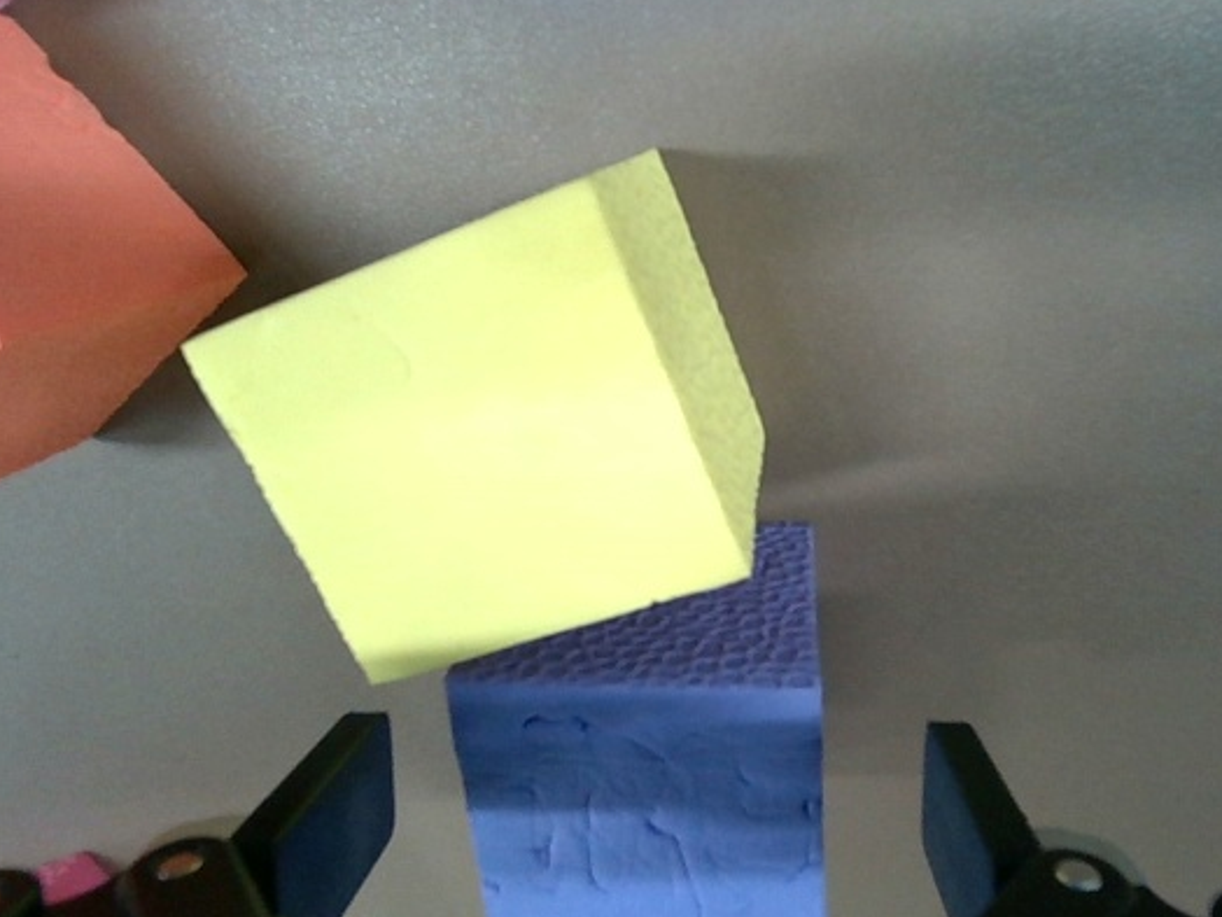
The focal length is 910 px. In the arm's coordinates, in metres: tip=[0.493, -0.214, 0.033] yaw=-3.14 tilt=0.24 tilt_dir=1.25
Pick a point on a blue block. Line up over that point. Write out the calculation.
Blue block: at (640, 752)
Going straight down, the gripper lands at: (659, 767)
Offset right in the picture ≈ 0.000 m
Offset up in the picture ≈ 0.019 m
Picture right, in the arm's axes = (cos(yaw), sin(yaw)) = (cos(-3.14), sin(-3.14)) = (-1.000, -0.002)
Picture up, in the arm's axes = (-sin(yaw), cos(yaw)) = (0.002, -1.000)
Move = offset right × picture right + offset up × picture up = 0.000 × (-1.000, -0.002) + 0.019 × (0.002, -1.000) = (0.000, -0.019) m
New position = tip + move = (0.493, -0.214) + (0.000, -0.019) = (0.493, -0.233) m
Distance to move = √(0.000² + (-0.019)²) = 0.019 m
Already lined up (within 0.02 m)? 0.019 < 0.02, so yes
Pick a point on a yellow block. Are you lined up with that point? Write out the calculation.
Yellow block: at (500, 437)
Going straight down, the gripper lands at: (659, 767)
Offset right in the picture ≈ -0.017 m
Offset up in the picture ≈ 0.071 m
Picture right, in the arm's axes = (cos(yaw), sin(yaw)) = (cos(-3.14), sin(-3.14)) = (-1.000, -0.002)
Picture up, in the arm's axes = (-sin(yaw), cos(yaw)) = (0.002, -1.000)
Move = offset right × picture right + offset up × picture up = -0.017 × (-1.000, -0.002) + 0.071 × (0.002, -1.000) = (0.017, -0.071) m
New position = tip + move = (0.493, -0.214) + (0.017, -0.071) = (0.510, -0.285) m
Distance to move = √(0.017² + (-0.071)²) = 0.073 m
Lined up (within 0.02 m)? 0.073 ≥ 0.02, so no
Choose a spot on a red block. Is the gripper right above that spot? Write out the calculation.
Red block: at (94, 269)
Going straight down, the gripper lands at: (659, 767)
Offset right in the picture ≈ -0.091 m
Offset up in the picture ≈ 0.091 m
Picture right, in the arm's axes = (cos(yaw), sin(yaw)) = (cos(-3.14), sin(-3.14)) = (-1.000, -0.002)
Picture up, in the arm's axes = (-sin(yaw), cos(yaw)) = (0.002, -1.000)
Move = offset right × picture right + offset up × picture up = -0.091 × (-1.000, -0.002) + 0.091 × (0.002, -1.000) = (0.091, -0.091) m
New position = tip + move = (0.493, -0.214) + (0.091, -0.091) = (0.584, -0.305) m
Distance to move = √(0.091² + (-0.091)²) = 0.129 m
Lined up (within 0.02 m)? 0.129 ≥ 0.02, so no
